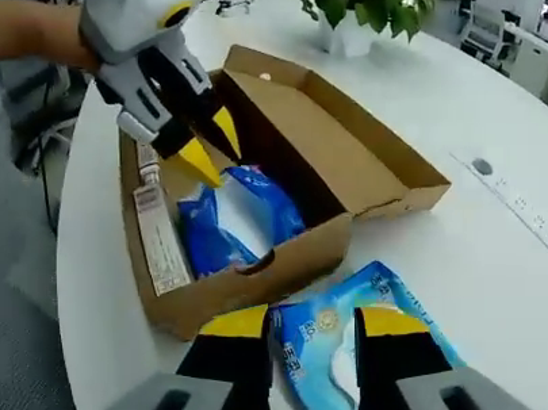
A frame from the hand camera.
need distance point (x=298, y=386) to point (x=532, y=57)
(A) 637.7 cm
(B) 315.8 cm
B
how far away is point (x=532, y=57) from the camera in this shot
(A) 157.3 cm
(B) 261.3 cm
(C) 94.7 cm
A
Find the distance between point (x=186, y=240) and the camera.
(A) 12.8 cm
(B) 47.5 cm
(C) 6.7 cm
(D) 24.7 cm
D
From the camera, how far is point (x=456, y=41)?
(A) 826.7 cm
(B) 278.9 cm
(C) 480.2 cm
B
So which is further, point (x=378, y=72) or point (x=483, y=222)?
(A) point (x=378, y=72)
(B) point (x=483, y=222)
A
please estimate depth for point (x=114, y=61)
(A) 26.0 cm
(B) 43.2 cm
(C) 9.4 cm
(D) 15.6 cm
D
Quick one: depth of point (x=298, y=386)?
(A) 11.4 cm
(B) 17.3 cm
(C) 7.5 cm
B
